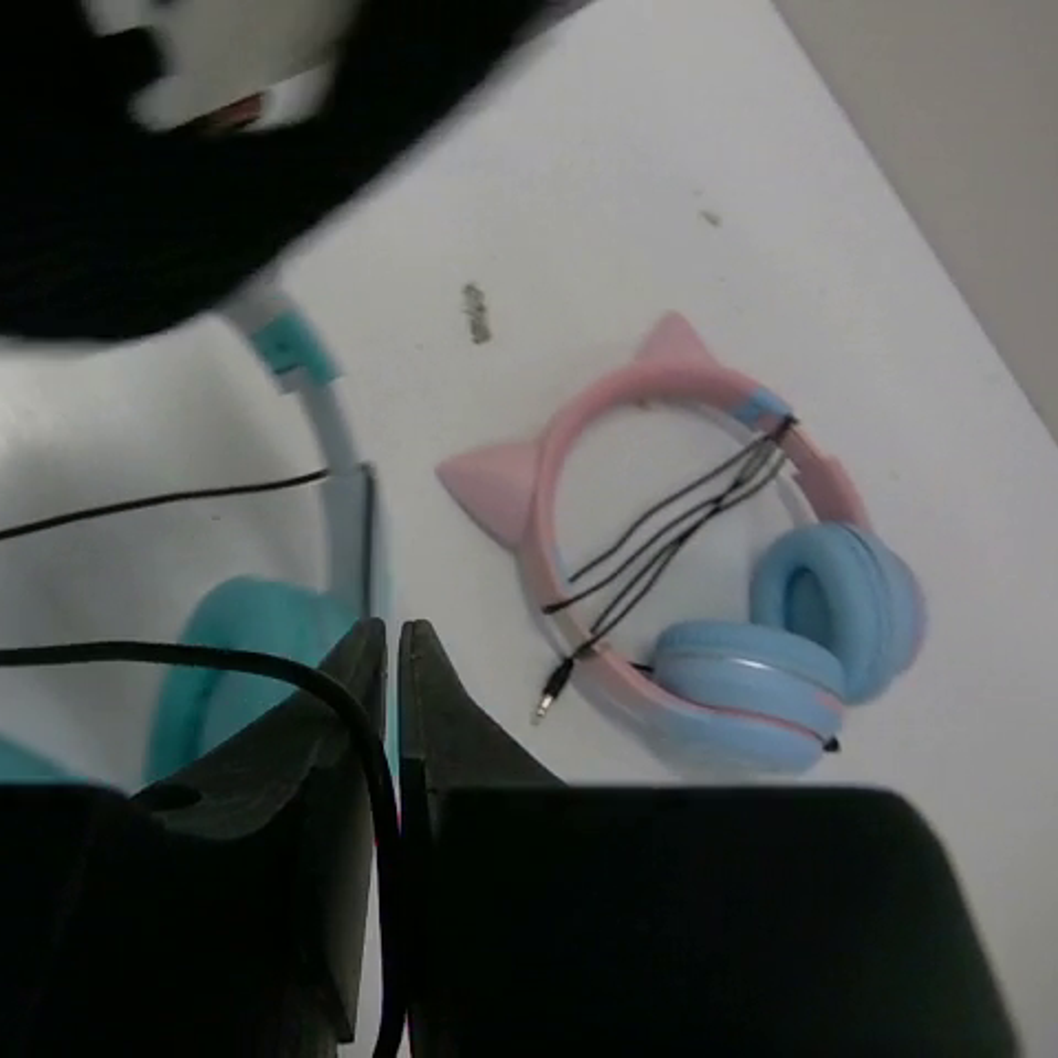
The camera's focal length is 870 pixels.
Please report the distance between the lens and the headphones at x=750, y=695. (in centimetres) 36.5 centimetres
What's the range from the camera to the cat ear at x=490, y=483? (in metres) 0.397 metres
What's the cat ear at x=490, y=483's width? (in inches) 1.5 inches
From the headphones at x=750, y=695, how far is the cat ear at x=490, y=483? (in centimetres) 14.5 centimetres
